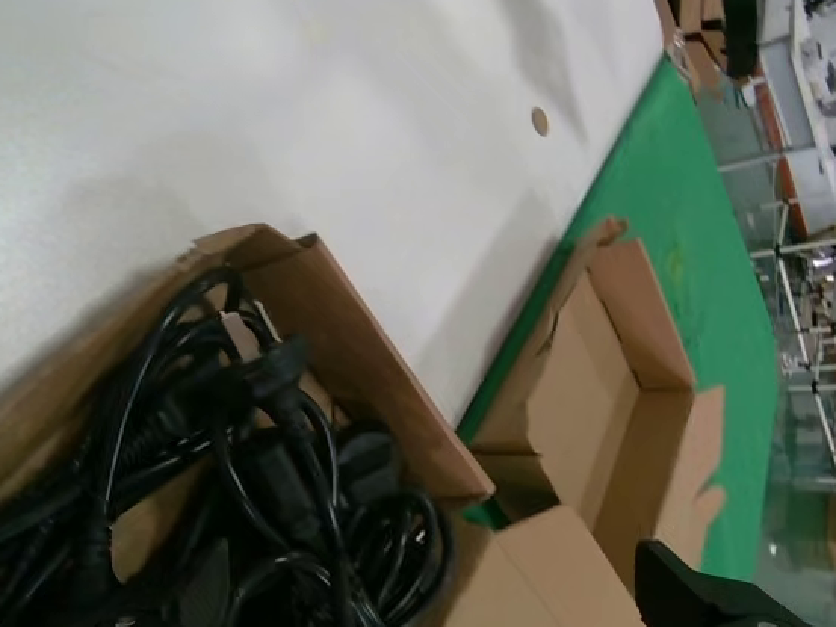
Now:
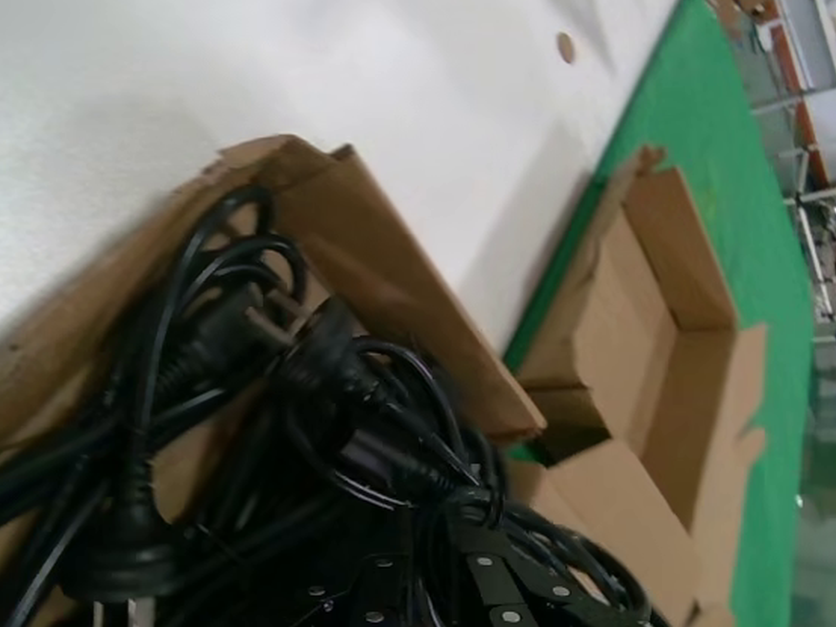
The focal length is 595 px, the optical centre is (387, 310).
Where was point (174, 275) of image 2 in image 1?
[145, 354]
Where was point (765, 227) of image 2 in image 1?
[732, 288]
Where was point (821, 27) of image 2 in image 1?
[799, 91]
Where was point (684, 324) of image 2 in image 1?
[645, 384]
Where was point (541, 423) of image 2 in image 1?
[490, 489]
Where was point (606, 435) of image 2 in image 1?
[556, 501]
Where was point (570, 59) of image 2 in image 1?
[544, 132]
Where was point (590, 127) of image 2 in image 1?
[559, 196]
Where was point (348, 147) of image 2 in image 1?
[314, 235]
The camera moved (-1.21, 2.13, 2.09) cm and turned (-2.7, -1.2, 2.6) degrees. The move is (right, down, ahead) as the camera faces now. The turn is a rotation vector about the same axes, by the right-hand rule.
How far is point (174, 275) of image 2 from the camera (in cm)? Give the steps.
In image 1: (145, 354)
Lens distortion: small
With the camera's turn undone = (145, 354) rotated by (2.7, 1.2, -2.6) degrees = (162, 336)
Shift in y = 336 - 275 = 61 px
Pixels from centre = 336 - 310 = 26 px
Depth = (focal length · move down - pixels from centre · move ahead) / shift = (595 · 2.13 - 26 · 2.09) / 61 = (1267.35 - 54.34) / 61 = 1213.01 / 61 = 19.9 cm
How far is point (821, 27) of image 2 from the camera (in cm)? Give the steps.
In image 1: (799, 91)
Lens distortion: small
With the camera's turn undone = (799, 91) rotated by (2.7, 1.2, -2.6) degrees = (815, 35)
Shift in y = 35 - 27 = 8 px, too small to triangulate
Depth ≈ 246.6 cm
